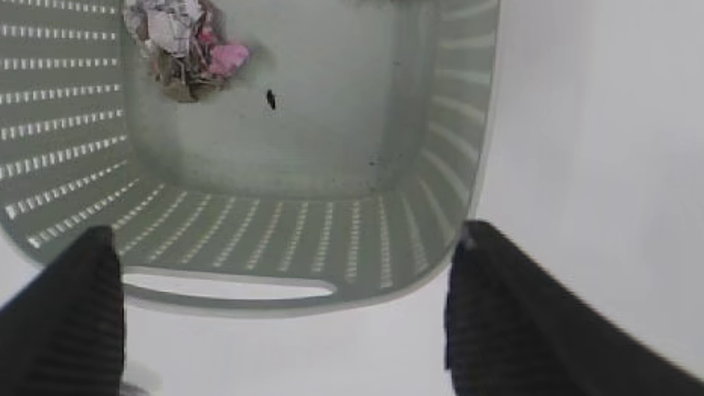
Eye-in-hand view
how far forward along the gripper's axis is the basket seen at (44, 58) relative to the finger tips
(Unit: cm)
14.6cm.
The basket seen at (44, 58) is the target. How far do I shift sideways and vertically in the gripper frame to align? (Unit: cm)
Left 8.1cm, then down 2.5cm.
